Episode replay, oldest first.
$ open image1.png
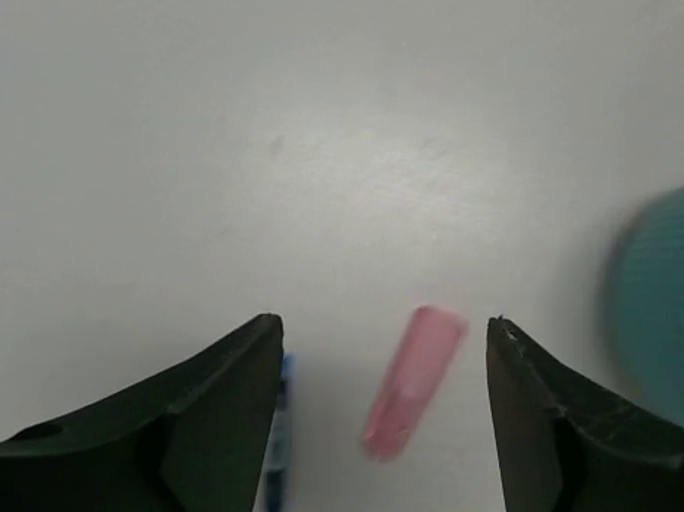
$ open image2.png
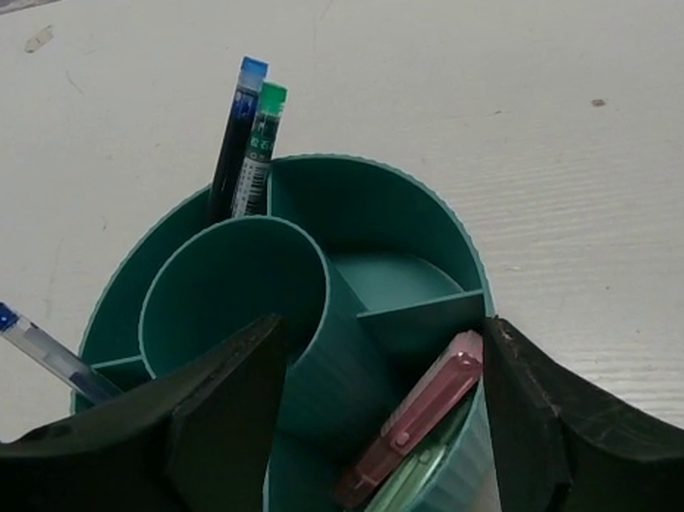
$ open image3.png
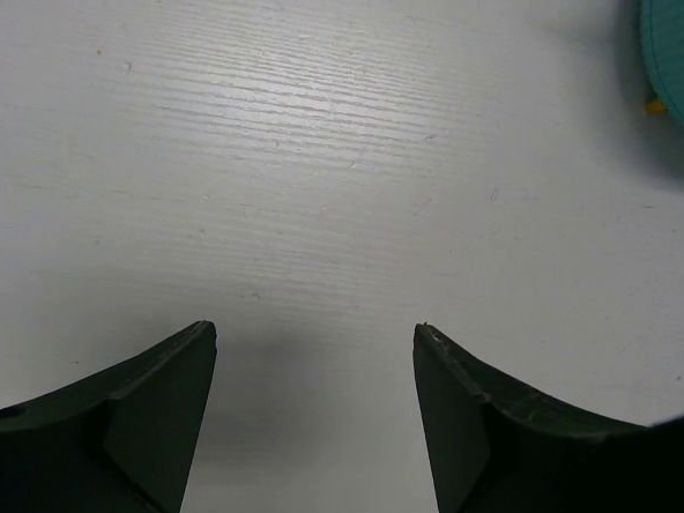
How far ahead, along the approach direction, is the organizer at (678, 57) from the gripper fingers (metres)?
about 0.146 meters
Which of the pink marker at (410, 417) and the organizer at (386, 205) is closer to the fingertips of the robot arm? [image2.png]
the pink marker
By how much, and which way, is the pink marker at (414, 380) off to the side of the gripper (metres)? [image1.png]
right 0.011 meters
